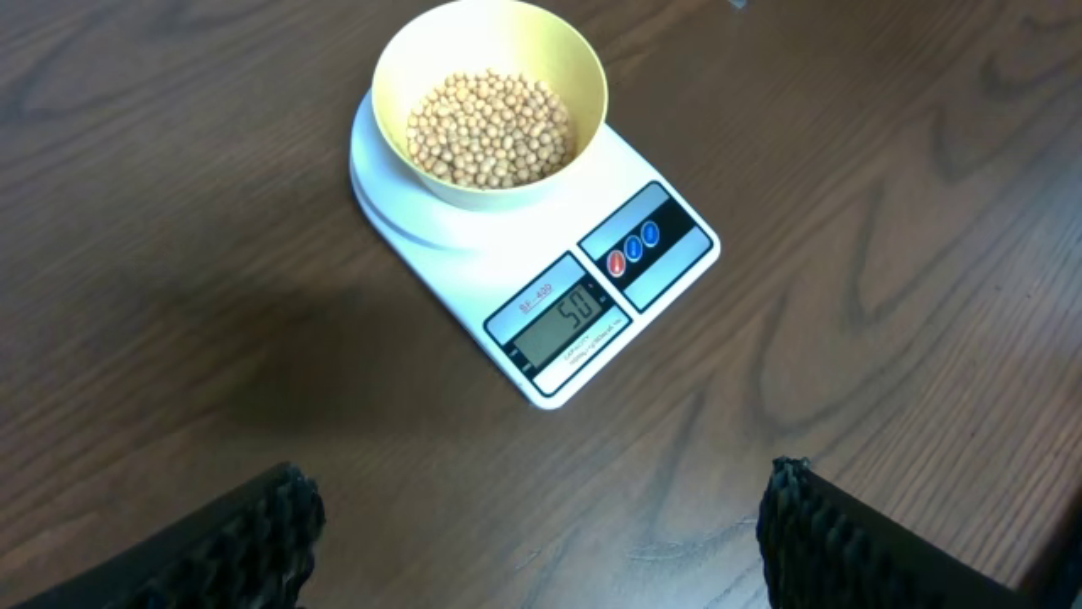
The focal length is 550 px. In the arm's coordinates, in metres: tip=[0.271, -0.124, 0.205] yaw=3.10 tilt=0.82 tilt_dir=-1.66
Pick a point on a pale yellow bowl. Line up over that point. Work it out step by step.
Pale yellow bowl: pixel (475, 34)
Spot straight below the gripper: (522, 509)
Error right in the image ≈ -0.034 m
Error up in the image ≈ 0.253 m
Image right, in the arm's axes = (cos(yaw), sin(yaw)) = (cos(3.10), sin(3.10)) = (-0.999, 0.042)
Image up, in the arm's axes = (-sin(yaw), cos(yaw)) = (-0.042, -0.999)
Move = error right × image right + error up × image up = -0.034 × (-0.999, 0.042) + 0.253 × (-0.042, -0.999) = (0.023, -0.254) m
Goal = tip + move = (0.271, -0.124) + (0.023, -0.254) = (0.294, -0.378) m
Distance to move = √(0.023² + (-0.254)²) = 0.255 m
Lined up already (within 0.02 m)? 0.255 ≥ 0.02, so no
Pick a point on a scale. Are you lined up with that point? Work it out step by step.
Scale: pixel (553, 273)
Spot straight below the gripper: (522, 509)
Error right in the image ≈ 0.015 m
Error up in the image ≈ 0.128 m
Image right, in the arm's axes = (cos(yaw), sin(yaw)) = (cos(3.10), sin(3.10)) = (-0.999, 0.042)
Image up, in the arm's axes = (-sin(yaw), cos(yaw)) = (-0.042, -0.999)
Move = error right × image right + error up × image up = 0.015 × (-0.999, 0.042) + 0.128 × (-0.042, -0.999) = (-0.020, -0.127) m
Goal = tip + move = (0.271, -0.124) + (-0.020, -0.127) = (0.251, -0.251) m
Distance to move = √((-0.020)² + (-0.127)²) = 0.129 m
Lined up (within 0.02 m)? 0.129 ≥ 0.02, so no
